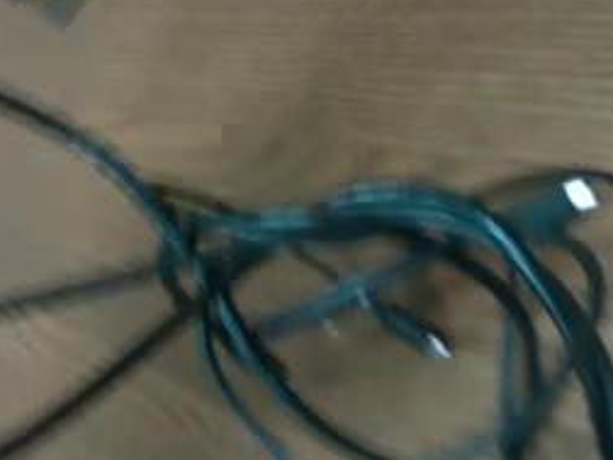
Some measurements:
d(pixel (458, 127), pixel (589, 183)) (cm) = 6
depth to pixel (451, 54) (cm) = 30
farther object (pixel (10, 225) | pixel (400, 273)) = pixel (10, 225)
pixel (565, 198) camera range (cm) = 25
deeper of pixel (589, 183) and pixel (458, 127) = pixel (458, 127)
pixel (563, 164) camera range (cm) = 26
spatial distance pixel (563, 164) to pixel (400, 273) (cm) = 8
